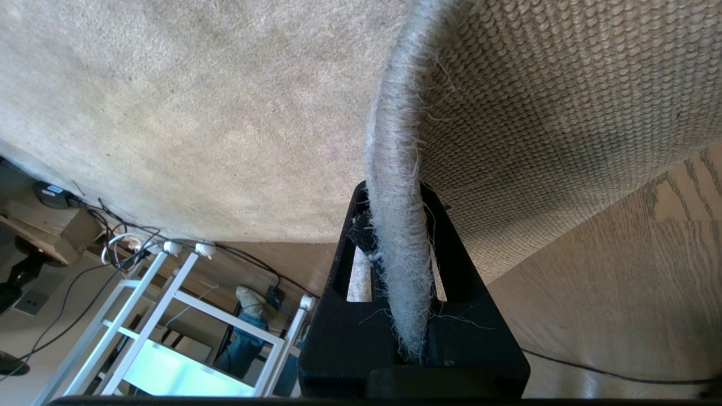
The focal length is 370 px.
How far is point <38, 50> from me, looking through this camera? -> Around 0.49 meters.
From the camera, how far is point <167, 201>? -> Depth: 0.87 meters.
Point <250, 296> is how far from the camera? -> Roughly 1.48 meters from the viewpoint.
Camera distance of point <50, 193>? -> 1.15 meters or so.
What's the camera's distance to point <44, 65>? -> 0.52 meters, roughly.
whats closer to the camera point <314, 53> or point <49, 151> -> The closer one is point <314, 53>.
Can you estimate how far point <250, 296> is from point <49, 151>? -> I get 0.84 meters.
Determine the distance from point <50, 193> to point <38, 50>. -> Close to 0.87 meters.
